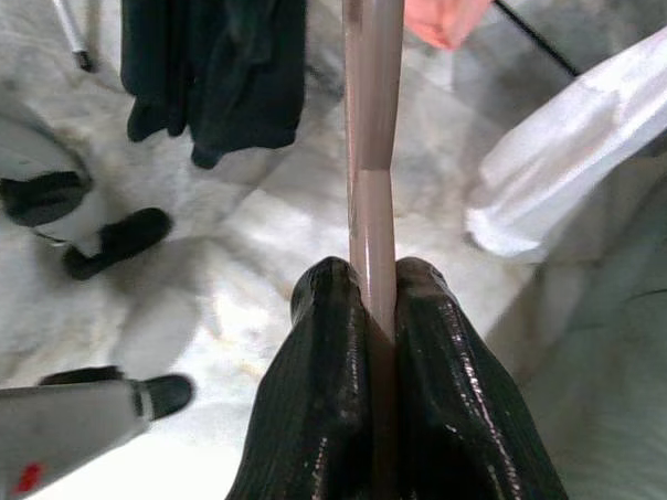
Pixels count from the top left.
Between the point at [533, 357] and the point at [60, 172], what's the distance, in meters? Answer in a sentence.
The Euclidean distance from the point at [533, 357] to the point at [60, 172] measures 0.86 m.
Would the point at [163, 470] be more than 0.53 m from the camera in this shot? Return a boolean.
True
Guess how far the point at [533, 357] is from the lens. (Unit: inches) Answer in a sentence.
The point at [533, 357] sits 35 in from the camera.
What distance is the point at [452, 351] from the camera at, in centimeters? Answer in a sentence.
In this image, the depth of the point at [452, 351] is roughly 7 cm.
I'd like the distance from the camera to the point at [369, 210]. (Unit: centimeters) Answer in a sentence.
Measured from the camera, the point at [369, 210] is 9 cm away.
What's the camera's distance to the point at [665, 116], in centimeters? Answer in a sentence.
From the viewpoint of this photo, the point at [665, 116] is 48 cm away.
